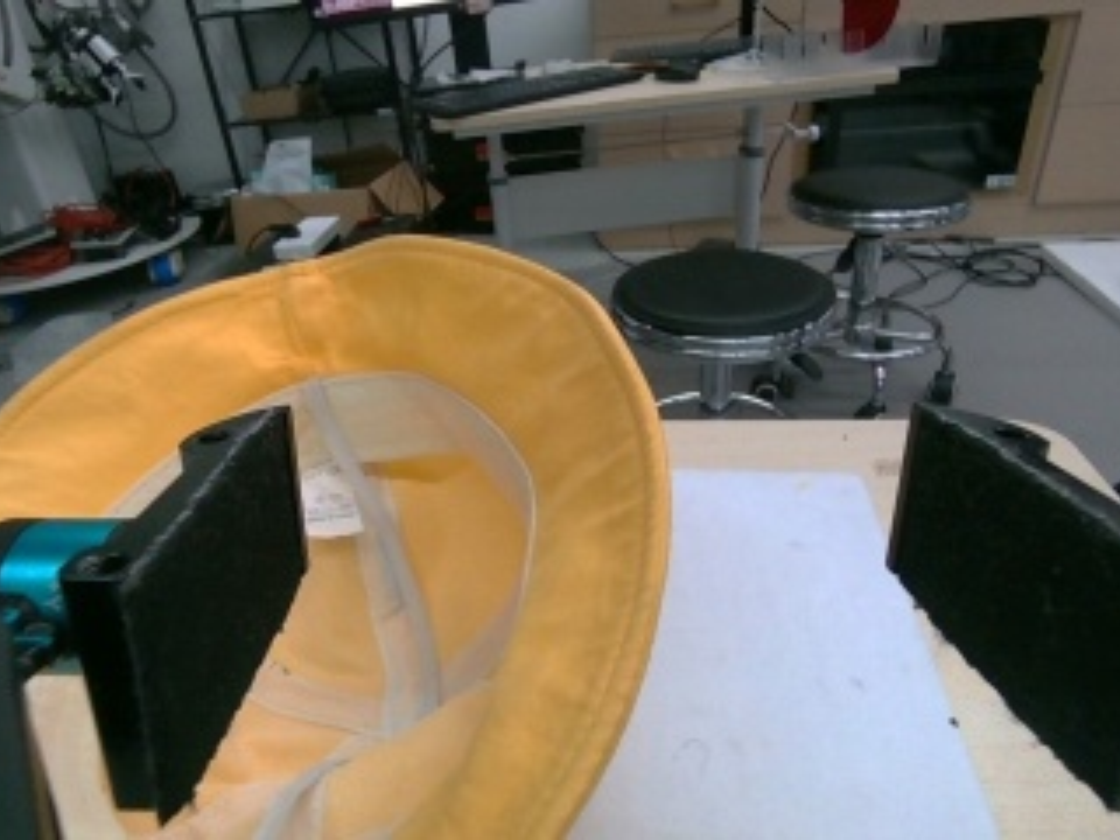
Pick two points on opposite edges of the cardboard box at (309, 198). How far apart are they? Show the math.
True span ~ 64.7 cm
Edge pixels: (234, 214), (419, 177)
Apparent span = sqrt((419 - 234)**2 + (214 - 177)**2) = 189 px
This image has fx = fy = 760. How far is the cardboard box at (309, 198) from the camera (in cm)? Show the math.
Distance from the camera = focal length * true span / apparent span = 760 * 64.7 / 189 = 260.2 cm
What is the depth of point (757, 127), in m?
1.707
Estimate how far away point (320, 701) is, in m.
0.243
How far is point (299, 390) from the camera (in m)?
0.260
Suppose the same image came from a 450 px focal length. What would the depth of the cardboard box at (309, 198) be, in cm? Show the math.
Distance from the camera = focal length * true span / apparent span = 450 * 64.7 / 189 = 154.0 cm
